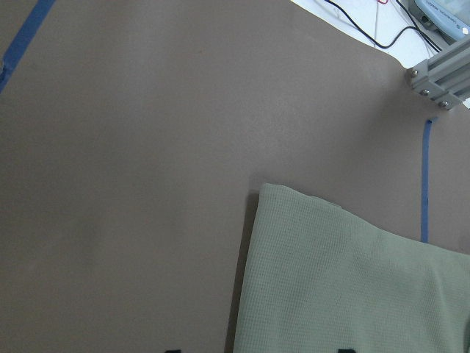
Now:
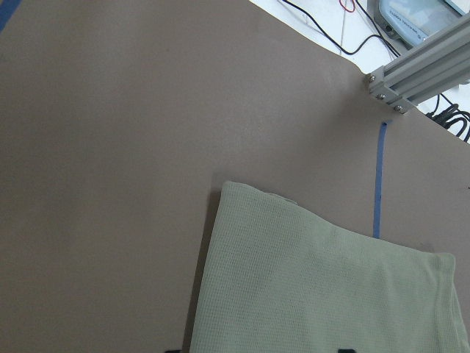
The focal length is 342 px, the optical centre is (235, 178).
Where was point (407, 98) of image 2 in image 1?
[454, 94]
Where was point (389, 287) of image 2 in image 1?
[439, 295]
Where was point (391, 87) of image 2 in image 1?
[436, 81]
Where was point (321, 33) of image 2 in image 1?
[354, 27]
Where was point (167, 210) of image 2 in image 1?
[204, 216]
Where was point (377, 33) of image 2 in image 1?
[413, 24]
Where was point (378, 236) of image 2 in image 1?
[426, 240]
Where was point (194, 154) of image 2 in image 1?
[231, 157]
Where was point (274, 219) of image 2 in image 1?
[315, 224]
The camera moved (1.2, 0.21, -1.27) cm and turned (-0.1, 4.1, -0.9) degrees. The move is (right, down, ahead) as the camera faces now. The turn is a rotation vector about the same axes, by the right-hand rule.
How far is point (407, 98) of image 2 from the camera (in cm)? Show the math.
Same point in image 1: (454, 94)
Lens distortion: small
Without the rotation = (454, 94) rotated by (0.1, -4.1, 0.9) degrees = (422, 100)
Parallax in x = 422 − 407 = 15 px
Pixels from centre = 422 − 235 = 187 px
Depth = (focal length × move right − pixels from centre × move ahead) ÷ parallax = (342 × 1.2 − 187 × (-1.27)) ÷ 15 = (410.4 − (-237.49)) ÷ 15 = 647.89 ÷ 15 = 43.2 cm
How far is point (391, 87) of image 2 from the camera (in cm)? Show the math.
Same point in image 1: (436, 81)
Lens distortion: small
Without the rotation = (436, 81) rotated by (0.1, -4.1, 0.9) degrees = (406, 87)
Parallax in x = 406 − 391 = 15 px
Pixels from centre = 406 − 235 = 171 px
Depth = (focal length × move right − pixels from centre × move ahead) ÷ parallax = (342 × 1.2 − 171 × (-1.27)) ÷ 15 = (410.4 − (-217.17)) ÷ 15 = 627.57 ÷ 15 = 41.8 cm
